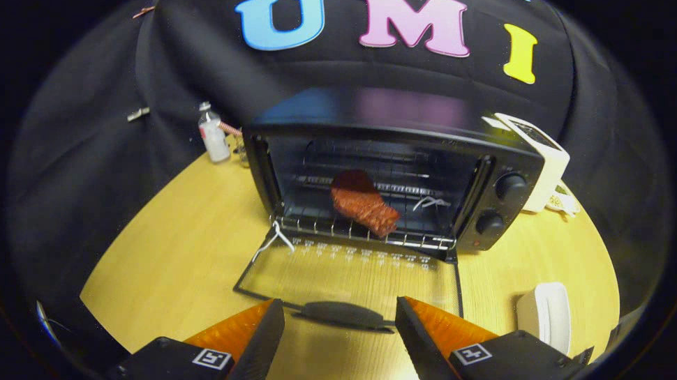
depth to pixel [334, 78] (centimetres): 67.1
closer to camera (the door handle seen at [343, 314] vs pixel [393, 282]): door handle seen at [343, 314]
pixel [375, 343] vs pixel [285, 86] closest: pixel [375, 343]
